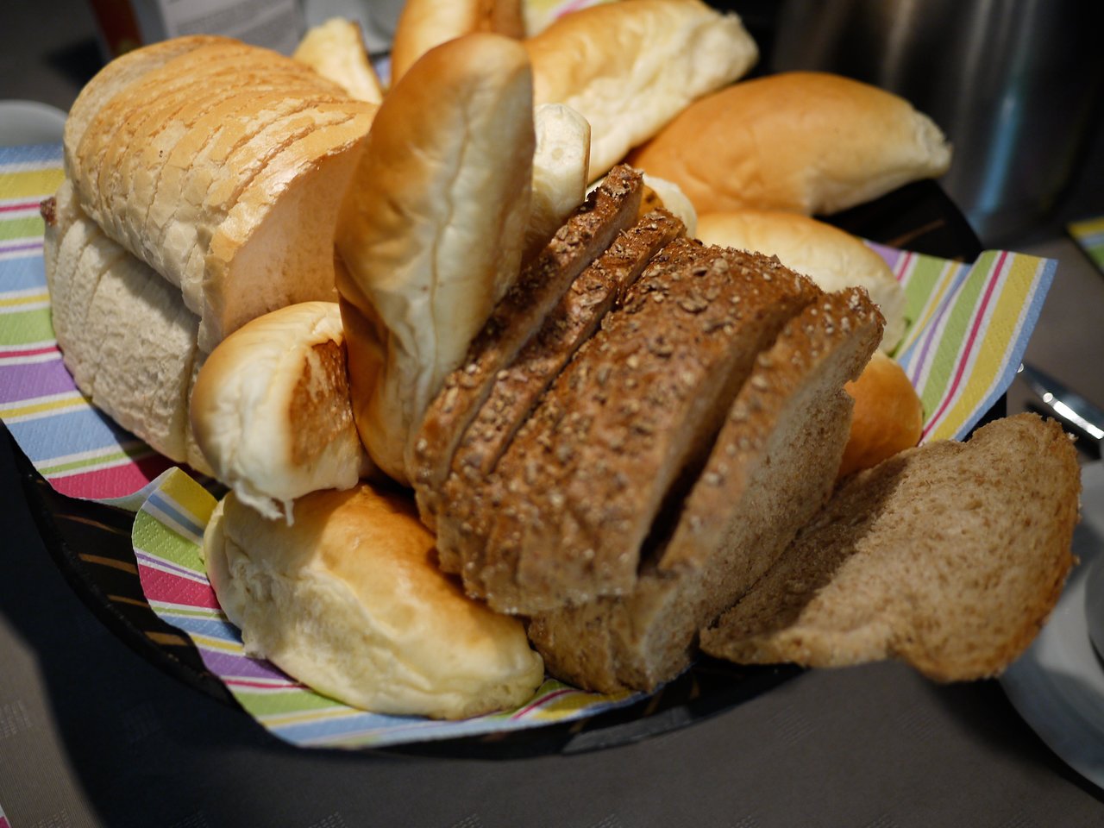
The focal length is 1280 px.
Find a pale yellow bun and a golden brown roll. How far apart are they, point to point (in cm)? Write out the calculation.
Pale yellow bun: pixel (433, 229), depth ≈ 34.8 cm
Golden brown roll: pixel (366, 607), depth ≈ 37.3 cm
Gap across the image ≈ 10.9 cm
Depth gap = 37.3 - 34.8 = 2.5 cm
Distance = √(gap across the image² + depth gap²) = √(10.9² + 2.5²) = 11.2 cm
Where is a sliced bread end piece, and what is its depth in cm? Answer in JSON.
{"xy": [925, 560], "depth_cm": 38.3}
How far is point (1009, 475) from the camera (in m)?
0.408
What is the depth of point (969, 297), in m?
0.493
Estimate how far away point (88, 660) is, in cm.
46.6
